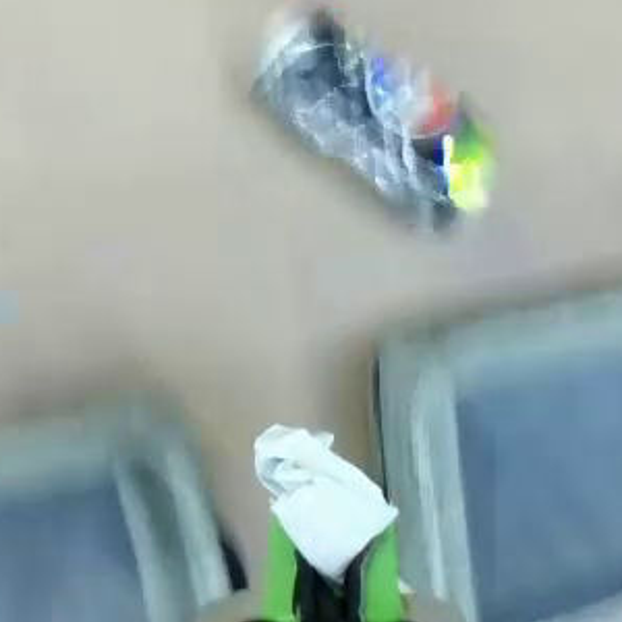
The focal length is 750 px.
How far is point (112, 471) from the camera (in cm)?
33.8
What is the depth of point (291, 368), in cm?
35.4
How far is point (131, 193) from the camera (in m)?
0.332
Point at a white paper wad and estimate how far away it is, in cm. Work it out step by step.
Position in the image: (324, 492)
Opposite edges: (281, 525), (348, 463)
Apparent span = √((348 - 281)² + (525 - 463)²) = 91 px
Actual span ≈ 1.7 cm
Depth = focal length · actual span / apparent span = 750 · 1.7 / 91 = 14.0 cm
